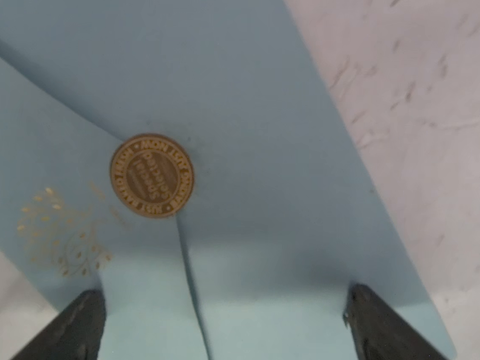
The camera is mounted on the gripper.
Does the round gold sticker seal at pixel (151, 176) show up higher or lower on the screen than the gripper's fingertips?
higher
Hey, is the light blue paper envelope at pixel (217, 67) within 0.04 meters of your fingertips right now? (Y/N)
N
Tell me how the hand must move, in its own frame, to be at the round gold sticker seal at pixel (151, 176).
left 0.022 meters, up 0.039 meters and forward 0.011 meters
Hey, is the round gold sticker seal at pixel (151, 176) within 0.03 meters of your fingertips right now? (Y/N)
N
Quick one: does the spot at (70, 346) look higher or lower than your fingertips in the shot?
lower
